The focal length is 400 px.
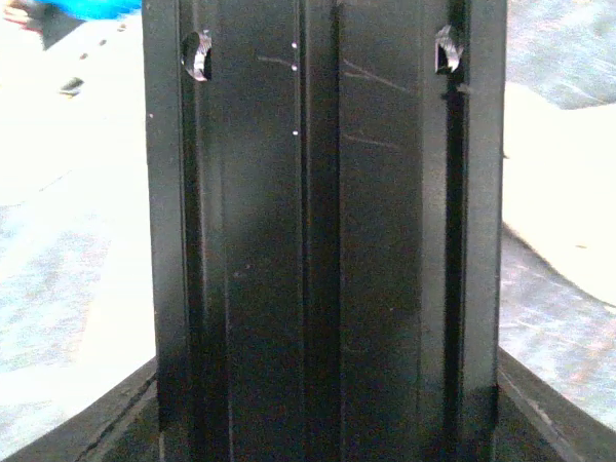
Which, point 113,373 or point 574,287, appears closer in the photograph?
point 574,287

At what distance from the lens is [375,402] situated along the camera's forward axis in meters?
0.07

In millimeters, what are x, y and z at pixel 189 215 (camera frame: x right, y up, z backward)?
(-20, 3, -67)

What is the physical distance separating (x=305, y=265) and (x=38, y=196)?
32.1 centimetres

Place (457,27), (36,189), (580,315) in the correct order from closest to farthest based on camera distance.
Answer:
(457,27) → (580,315) → (36,189)

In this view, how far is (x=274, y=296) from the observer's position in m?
0.07

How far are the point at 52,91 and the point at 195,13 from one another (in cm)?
25.0

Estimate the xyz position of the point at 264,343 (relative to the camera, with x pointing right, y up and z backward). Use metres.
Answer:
(-0.007, -0.019, -0.068)

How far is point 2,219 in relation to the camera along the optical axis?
0.31 m

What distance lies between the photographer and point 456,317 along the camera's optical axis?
0.220ft

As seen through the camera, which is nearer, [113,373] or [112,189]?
[113,373]

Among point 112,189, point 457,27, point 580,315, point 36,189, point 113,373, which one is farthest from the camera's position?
point 36,189

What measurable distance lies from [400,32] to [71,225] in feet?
0.97

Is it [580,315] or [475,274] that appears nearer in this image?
[475,274]

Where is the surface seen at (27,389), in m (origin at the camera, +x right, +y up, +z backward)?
(-0.184, -0.104, -0.262)

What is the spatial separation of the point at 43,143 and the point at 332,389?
1.014ft

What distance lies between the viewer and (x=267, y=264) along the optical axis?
0.222ft

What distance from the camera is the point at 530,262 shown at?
0.641ft

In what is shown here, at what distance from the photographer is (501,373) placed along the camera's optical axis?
0.07 metres

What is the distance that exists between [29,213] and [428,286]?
338mm

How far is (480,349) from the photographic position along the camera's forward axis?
0.07 meters

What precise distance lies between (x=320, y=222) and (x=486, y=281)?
2.9cm

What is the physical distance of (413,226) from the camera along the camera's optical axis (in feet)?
0.22
